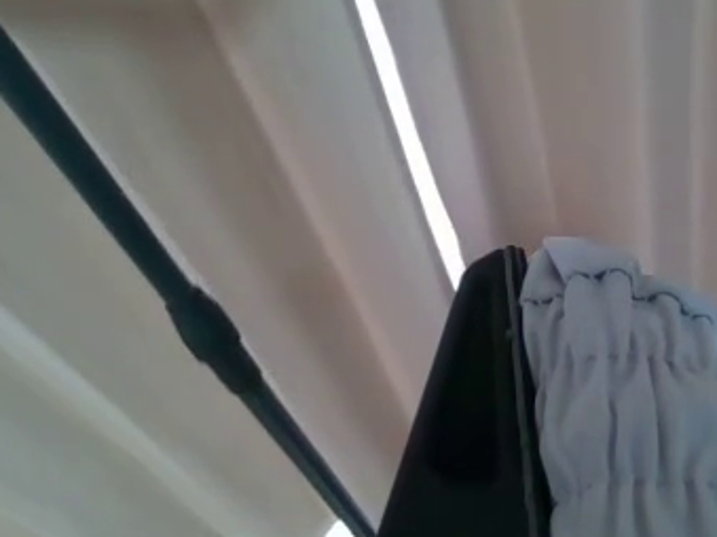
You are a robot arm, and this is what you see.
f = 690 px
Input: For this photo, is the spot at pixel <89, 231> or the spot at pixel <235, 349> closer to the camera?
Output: I'd say the spot at pixel <235, 349>.
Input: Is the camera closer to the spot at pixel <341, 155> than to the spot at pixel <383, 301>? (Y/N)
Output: Y
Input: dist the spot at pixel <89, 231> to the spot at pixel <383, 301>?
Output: I get 28.5 centimeters.
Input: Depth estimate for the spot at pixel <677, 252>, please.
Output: I'd estimate 72.5 centimeters.
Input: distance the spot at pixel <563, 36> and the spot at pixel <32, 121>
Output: Roughly 38.5 centimeters.
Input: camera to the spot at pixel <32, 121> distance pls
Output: It's 35.2 centimeters away.
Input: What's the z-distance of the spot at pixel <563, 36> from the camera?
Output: I'd estimate 54.6 centimeters.
